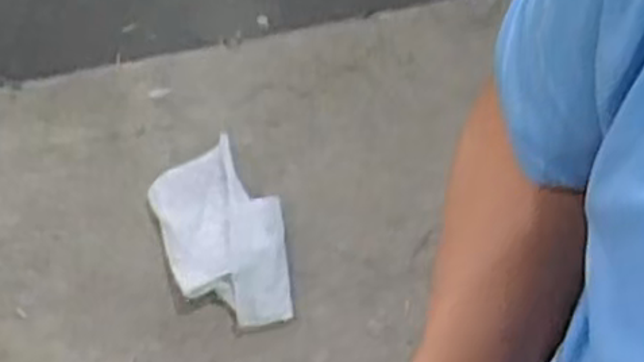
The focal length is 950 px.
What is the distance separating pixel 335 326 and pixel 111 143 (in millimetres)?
481

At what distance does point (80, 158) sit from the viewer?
156.6 cm

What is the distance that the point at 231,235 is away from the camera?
4.776 feet

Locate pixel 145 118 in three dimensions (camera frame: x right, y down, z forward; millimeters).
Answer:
(-293, -104, 1579)

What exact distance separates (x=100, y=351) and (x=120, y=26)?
55.2 cm

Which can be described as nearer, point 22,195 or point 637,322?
point 637,322

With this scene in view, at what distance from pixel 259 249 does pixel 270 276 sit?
0.150 feet

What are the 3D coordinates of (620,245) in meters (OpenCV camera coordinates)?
(0.098, 0.021, 0.313)

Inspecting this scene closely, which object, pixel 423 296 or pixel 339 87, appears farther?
pixel 339 87

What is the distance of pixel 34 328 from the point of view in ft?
4.708

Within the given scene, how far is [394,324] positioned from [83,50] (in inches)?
27.13

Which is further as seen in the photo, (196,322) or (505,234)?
(196,322)

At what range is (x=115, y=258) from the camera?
1.485 meters

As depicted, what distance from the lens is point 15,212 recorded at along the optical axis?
1.521m

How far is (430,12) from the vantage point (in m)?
1.580

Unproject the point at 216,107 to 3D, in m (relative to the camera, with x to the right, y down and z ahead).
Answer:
(-0.176, -0.123, 1.588)

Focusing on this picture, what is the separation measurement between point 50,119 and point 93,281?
0.959 ft

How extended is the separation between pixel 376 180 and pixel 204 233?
280 millimetres

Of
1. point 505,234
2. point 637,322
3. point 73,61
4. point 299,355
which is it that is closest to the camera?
point 637,322

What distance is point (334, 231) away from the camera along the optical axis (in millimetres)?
1484

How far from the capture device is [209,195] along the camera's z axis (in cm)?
148.4

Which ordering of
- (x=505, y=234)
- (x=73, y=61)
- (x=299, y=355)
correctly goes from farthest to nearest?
(x=73, y=61)
(x=299, y=355)
(x=505, y=234)

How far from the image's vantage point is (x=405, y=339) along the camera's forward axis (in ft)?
4.671
